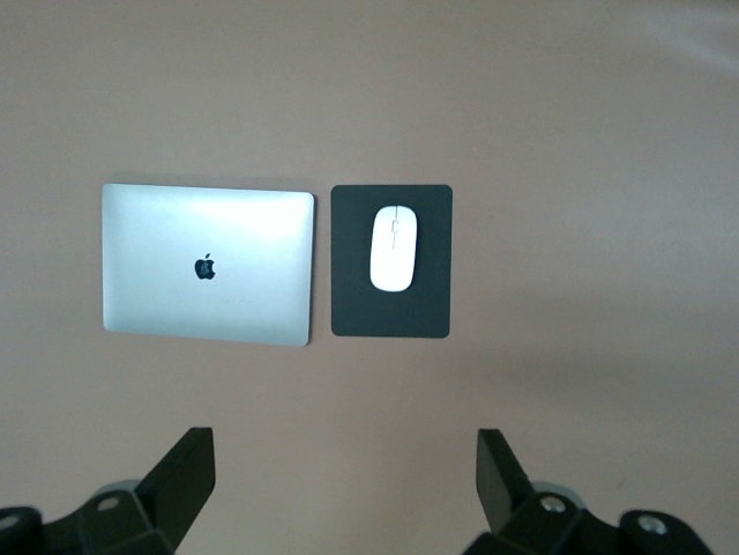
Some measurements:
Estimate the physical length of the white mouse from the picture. 4.5 inches
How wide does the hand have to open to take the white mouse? 2.2 inches
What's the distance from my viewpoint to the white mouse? 23.5 inches
